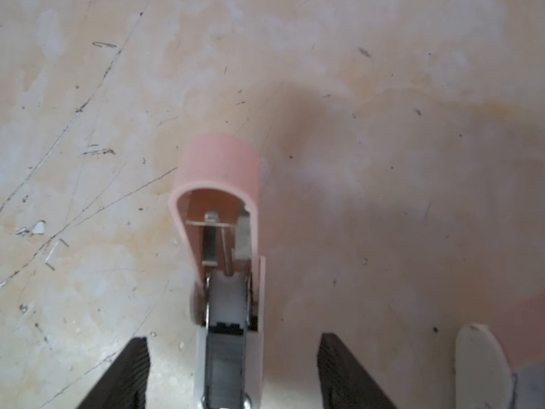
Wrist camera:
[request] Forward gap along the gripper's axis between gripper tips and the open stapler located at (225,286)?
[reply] ~2.4 centimetres
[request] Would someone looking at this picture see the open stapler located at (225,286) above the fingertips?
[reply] yes
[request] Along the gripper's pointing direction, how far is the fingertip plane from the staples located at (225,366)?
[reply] ~1.2 centimetres
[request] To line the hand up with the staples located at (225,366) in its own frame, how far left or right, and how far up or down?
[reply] 0.1 centimetres left, then 2.1 centimetres down
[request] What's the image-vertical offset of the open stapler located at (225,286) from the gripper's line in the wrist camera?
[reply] 0.5 centimetres up
